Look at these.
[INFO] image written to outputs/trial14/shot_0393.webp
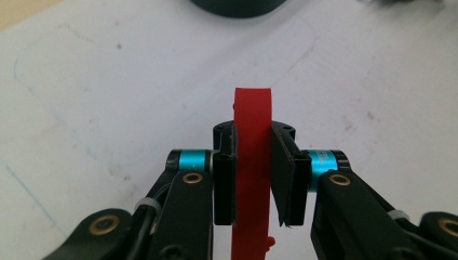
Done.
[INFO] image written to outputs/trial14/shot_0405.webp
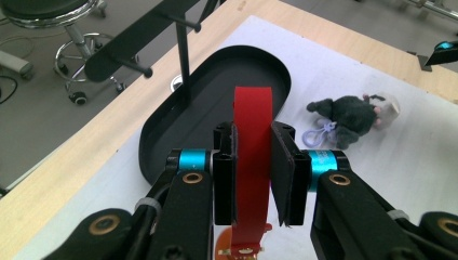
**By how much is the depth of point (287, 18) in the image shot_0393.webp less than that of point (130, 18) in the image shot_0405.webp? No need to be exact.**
117 centimetres.

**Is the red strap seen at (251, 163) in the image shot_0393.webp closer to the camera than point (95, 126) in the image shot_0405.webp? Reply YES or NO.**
YES.

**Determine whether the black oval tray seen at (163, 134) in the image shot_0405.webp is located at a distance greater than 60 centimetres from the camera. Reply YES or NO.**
NO.

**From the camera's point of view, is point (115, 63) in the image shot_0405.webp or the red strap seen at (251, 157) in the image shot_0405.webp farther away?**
Point (115, 63) in the image shot_0405.webp.

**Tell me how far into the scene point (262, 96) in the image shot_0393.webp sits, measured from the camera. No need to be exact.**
11 centimetres.

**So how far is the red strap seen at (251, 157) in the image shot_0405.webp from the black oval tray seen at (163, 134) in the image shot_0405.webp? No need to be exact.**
27 centimetres.

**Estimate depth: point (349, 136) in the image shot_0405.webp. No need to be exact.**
33 centimetres.

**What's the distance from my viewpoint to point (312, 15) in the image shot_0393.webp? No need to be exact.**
30 centimetres.

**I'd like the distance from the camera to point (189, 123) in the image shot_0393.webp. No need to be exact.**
23 centimetres.

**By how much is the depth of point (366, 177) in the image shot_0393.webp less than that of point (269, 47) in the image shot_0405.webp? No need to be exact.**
24 centimetres.

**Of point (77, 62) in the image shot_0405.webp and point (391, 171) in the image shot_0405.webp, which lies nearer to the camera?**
Point (391, 171) in the image shot_0405.webp.

